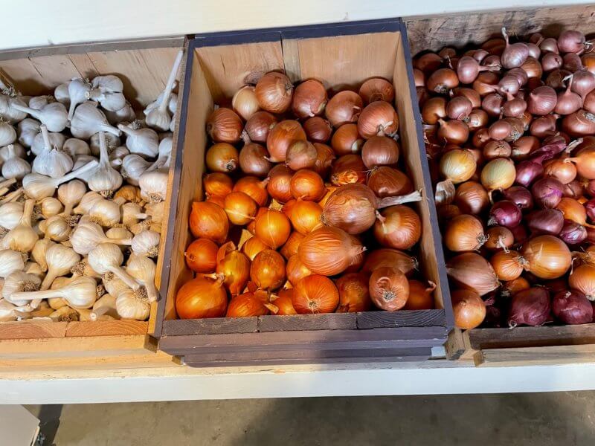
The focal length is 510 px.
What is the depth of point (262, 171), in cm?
91.3
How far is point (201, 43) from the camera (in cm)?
93.8
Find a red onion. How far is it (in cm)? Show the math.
Pixel: (529, 307)
Opposite edges: (508, 323), (549, 293)
Apparent size = √((549 − 508)² + (323 − 293)²) = 51 px
Physical size ≈ 7.7 cm
Distance from the camera = focal length × physical size ÷ apparent size = 510 × 7.7 ÷ 51 = 77.0 cm
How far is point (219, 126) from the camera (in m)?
0.94
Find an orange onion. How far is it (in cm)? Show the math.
Pixel: (329, 250)
Opposite edges: (297, 253), (364, 247)
Apparent size = √((364 − 297)² + (253 − 247)²) = 67 px
Physical size ≈ 9.6 cm
Distance from the camera = focal length × physical size ÷ apparent size = 510 × 9.6 ÷ 67 = 73.1 cm
